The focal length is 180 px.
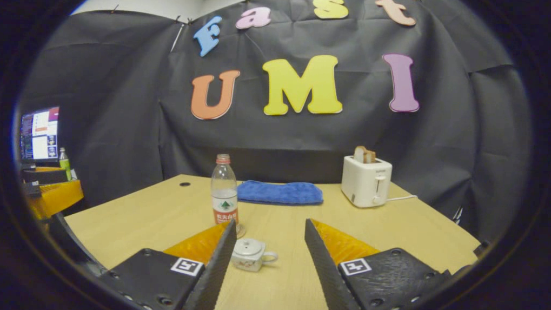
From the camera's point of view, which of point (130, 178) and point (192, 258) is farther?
point (130, 178)

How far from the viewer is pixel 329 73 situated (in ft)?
2.15

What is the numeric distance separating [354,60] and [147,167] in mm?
1416

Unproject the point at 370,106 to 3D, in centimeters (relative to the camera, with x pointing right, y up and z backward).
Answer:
(39.7, 22.0, -61.0)

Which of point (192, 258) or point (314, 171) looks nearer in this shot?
point (192, 258)

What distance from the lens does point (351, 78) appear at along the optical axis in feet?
2.04

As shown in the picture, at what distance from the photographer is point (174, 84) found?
0.95 meters

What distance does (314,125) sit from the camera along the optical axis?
0.72 m

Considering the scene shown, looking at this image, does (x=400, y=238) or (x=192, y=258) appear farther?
(x=400, y=238)

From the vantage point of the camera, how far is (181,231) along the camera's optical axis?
1.238 ft

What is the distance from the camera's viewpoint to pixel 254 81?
79.6 centimetres

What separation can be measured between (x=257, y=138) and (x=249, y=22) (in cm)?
84.5

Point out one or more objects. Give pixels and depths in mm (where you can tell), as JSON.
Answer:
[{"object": "counter", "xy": [411, 238]}, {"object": "toaster", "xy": [365, 180], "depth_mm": 486}, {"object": "water bottle", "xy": [224, 192]}, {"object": "folded towel", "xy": [279, 192], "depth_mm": 639}, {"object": "teapot", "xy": [251, 254], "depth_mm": 242}]

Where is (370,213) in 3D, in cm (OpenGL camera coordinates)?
(30.3, -21.8, -46.1)

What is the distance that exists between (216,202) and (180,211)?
24.8cm

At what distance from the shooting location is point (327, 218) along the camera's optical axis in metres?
0.47

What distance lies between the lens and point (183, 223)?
1.380 feet

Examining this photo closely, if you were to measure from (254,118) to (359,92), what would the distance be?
1.646 feet
